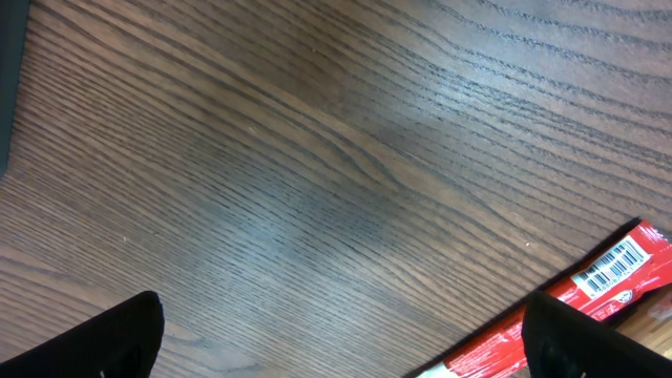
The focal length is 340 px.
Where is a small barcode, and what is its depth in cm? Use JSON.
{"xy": [612, 268], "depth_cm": 16.5}
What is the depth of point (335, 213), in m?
0.17
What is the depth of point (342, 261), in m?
0.18
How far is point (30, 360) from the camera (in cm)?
6.1
